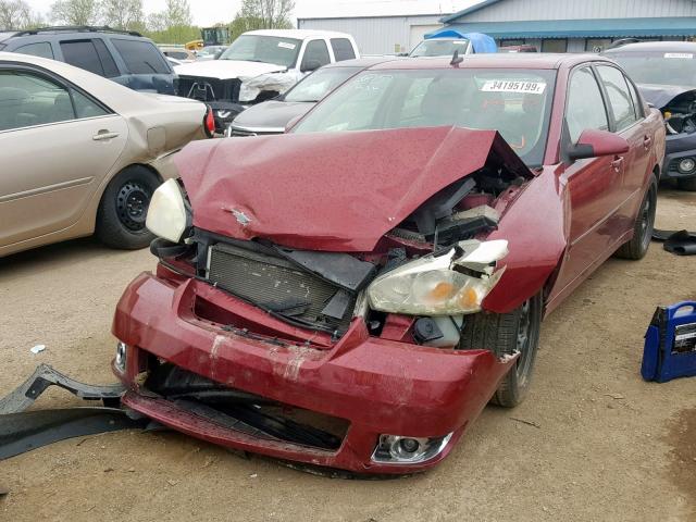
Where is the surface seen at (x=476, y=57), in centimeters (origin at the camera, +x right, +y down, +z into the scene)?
(82, -129, 432)

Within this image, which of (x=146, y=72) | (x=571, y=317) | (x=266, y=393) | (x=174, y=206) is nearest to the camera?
(x=266, y=393)

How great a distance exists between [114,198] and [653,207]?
441cm

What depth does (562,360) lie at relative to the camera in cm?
378

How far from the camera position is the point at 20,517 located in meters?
2.40

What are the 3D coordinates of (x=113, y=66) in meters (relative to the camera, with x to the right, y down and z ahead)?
(-2.94, -2.44, 8.55)

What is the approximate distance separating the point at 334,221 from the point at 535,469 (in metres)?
1.29

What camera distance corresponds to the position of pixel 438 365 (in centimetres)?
238

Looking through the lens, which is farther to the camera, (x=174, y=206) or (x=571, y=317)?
(x=571, y=317)

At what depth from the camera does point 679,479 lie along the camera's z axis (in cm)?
272

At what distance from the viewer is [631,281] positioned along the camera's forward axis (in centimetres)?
511

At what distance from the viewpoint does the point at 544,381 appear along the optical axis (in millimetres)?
3533

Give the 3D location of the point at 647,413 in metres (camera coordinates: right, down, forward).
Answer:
(1.42, 0.73, 3.23)

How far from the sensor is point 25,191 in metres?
4.64

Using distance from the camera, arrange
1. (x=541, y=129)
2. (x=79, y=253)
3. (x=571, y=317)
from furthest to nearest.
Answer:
(x=79, y=253), (x=571, y=317), (x=541, y=129)

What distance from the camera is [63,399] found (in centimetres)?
318

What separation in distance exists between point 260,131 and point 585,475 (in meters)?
5.18

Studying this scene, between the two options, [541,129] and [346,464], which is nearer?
[346,464]

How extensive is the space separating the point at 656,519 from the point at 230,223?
6.49 feet

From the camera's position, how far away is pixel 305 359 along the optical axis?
243 cm

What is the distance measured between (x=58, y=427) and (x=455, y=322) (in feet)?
5.57

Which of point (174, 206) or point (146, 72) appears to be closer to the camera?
point (174, 206)

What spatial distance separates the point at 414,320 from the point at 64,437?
1.55 m
